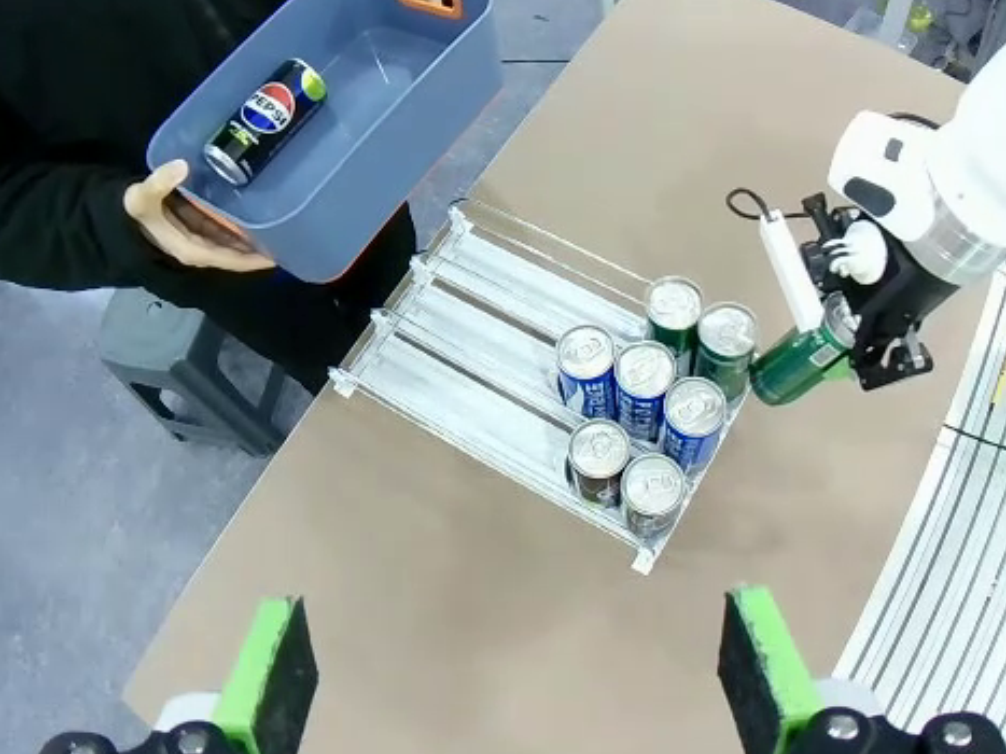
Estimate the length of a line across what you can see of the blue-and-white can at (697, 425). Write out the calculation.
Physical size: about 4.7 cm
Endpoints: (666, 422), (722, 428)
Size in pixels = sqrt((722 - 666)^2 + (428 - 422)^2) = 56 px
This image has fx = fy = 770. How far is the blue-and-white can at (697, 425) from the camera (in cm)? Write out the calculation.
Depth = focal length * physical size / size in pixels = 770 * 4.7 / 56 = 64.6 cm
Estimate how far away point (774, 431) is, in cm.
74.5
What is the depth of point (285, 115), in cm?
62.6
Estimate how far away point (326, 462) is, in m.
0.787
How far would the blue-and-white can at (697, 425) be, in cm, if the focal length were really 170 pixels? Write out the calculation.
Depth = focal length * physical size / size in pixels = 170 * 4.7 / 56 = 14.3 cm
